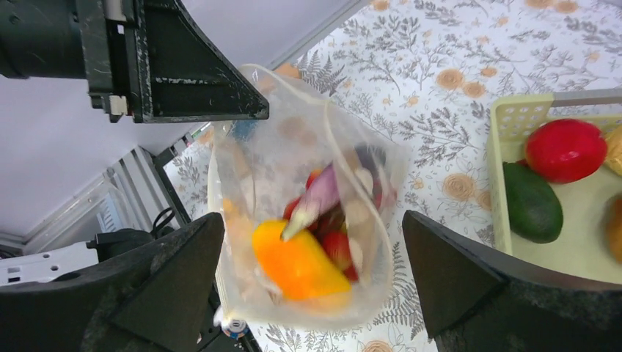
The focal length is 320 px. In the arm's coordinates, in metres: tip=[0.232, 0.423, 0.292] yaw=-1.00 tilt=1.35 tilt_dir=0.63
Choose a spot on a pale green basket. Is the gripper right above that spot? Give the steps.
Pale green basket: pixel (577, 256)
Spot straight below the gripper: (380, 293)
Offset right in the picture ≈ 0.221 m
Offset up in the picture ≈ 0.029 m
Picture right, in the arm's axes = (cos(yaw), sin(yaw)) = (cos(-1.00), sin(-1.00)) = (0.540, -0.841)
Picture up, in the arm's axes = (-sin(yaw), cos(yaw)) = (0.841, 0.540)
Move = offset right × picture right + offset up × picture up = 0.221 × (0.540, -0.841) + 0.029 × (0.841, 0.540) = (0.144, -0.170) m
New position = tip + move = (0.232, 0.423) + (0.144, -0.170) = (0.376, 0.253) m
Distance to move = √(0.144² + (-0.170)²) = 0.223 m
Lined up (within 0.02 m)? 0.223 ≥ 0.02, so no
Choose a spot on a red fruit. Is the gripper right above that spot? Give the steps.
Red fruit: pixel (566, 144)
Spot straight below the gripper: (380, 293)
Offset right in the picture ≈ 0.220 m
Offset up in the picture ≈ 0.133 m
Picture right, in the arm's axes = (cos(yaw), sin(yaw)) = (cos(-1.00), sin(-1.00)) = (0.540, -0.841)
Picture up, in the arm's axes = (-sin(yaw), cos(yaw)) = (0.841, 0.540)
Move = offset right × picture right + offset up × picture up = 0.220 × (0.540, -0.841) + 0.133 × (0.841, 0.540) = (0.231, -0.113) m
New position = tip + move = (0.232, 0.423) + (0.231, -0.113) = (0.463, 0.310) m
Distance to move = √(0.231² + (-0.113)²) = 0.257 m
Lined up (within 0.02 m)? 0.257 ≥ 0.02, so no
